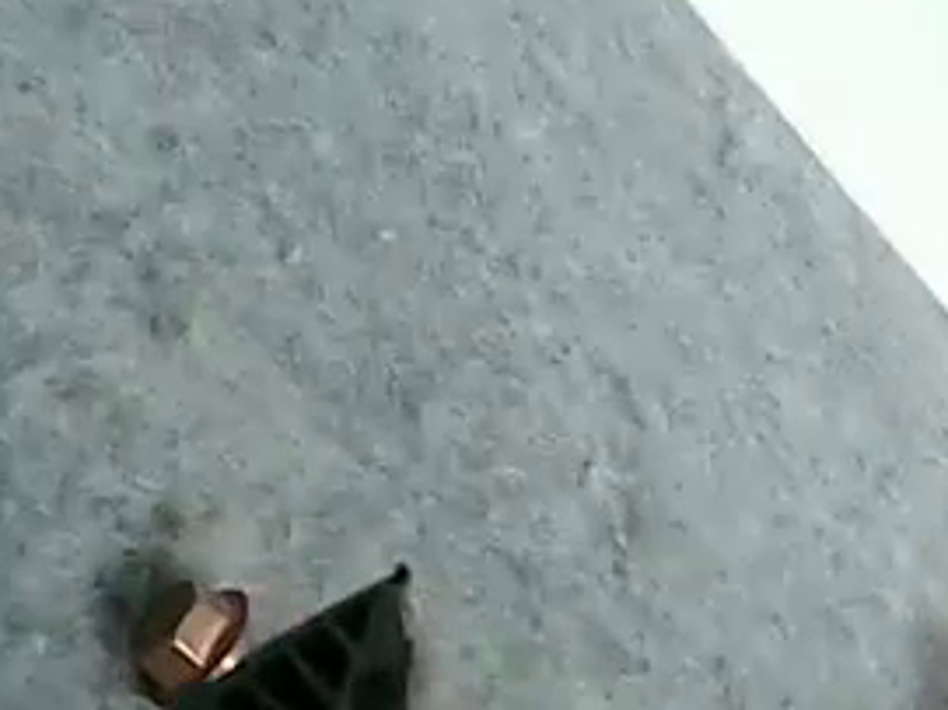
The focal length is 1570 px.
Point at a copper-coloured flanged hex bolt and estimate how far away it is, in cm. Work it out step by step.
Location: (190, 631)
Edge pixels: (139, 661), (246, 602)
Size in pixels = sqrt((246 - 139)^2 + (661 - 602)^2) = 122 px
True size ≈ 1.7 cm
Distance from the camera = focal length * true size / size in pixels = 1570 * 1.7 / 122 = 21.9 cm
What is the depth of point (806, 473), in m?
0.398
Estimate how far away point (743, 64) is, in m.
0.469
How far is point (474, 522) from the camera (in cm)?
29.6
